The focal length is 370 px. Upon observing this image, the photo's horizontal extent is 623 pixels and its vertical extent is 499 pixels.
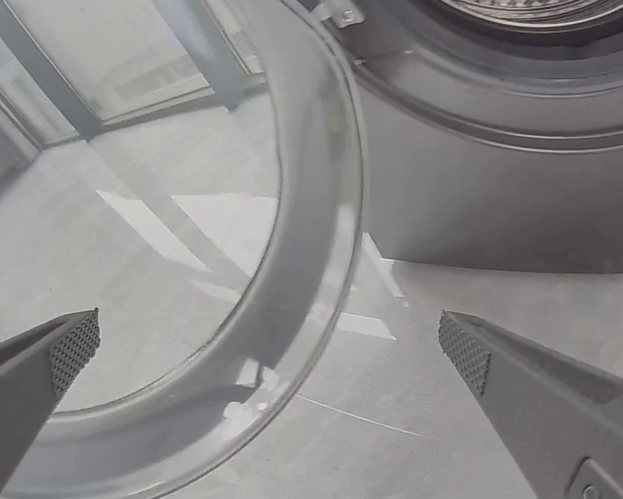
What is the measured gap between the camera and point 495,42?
0.852ft

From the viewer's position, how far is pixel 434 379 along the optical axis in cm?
47.6

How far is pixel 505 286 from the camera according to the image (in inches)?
19.54

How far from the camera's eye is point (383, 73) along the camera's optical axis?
0.30 metres

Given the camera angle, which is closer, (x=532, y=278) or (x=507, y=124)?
(x=507, y=124)

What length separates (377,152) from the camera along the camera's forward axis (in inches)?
15.48

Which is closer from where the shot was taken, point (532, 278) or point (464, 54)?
point (464, 54)

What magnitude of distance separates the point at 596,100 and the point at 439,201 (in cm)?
21.0

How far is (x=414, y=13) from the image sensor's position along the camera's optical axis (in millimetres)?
238

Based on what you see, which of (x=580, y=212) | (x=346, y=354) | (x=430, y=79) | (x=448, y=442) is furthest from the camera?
(x=346, y=354)

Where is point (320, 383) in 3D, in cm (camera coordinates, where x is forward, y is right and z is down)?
(54.5, 1.6, 19.3)

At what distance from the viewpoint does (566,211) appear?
361mm

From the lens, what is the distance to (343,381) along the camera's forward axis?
531 millimetres

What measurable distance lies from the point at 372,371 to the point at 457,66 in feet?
1.32

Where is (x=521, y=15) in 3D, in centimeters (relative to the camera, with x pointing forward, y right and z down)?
(26.9, 20.1, -19.4)

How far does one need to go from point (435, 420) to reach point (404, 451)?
0.05 m

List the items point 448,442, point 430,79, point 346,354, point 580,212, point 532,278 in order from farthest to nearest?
point 346,354 > point 532,278 > point 448,442 > point 580,212 > point 430,79

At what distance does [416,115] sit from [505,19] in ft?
0.40

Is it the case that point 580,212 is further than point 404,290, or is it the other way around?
point 404,290

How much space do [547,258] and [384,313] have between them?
0.24m

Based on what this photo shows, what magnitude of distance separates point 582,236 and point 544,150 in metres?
0.15

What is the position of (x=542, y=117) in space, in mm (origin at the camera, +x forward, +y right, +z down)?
(275, 198, -97)

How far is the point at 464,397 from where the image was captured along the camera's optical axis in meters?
0.45
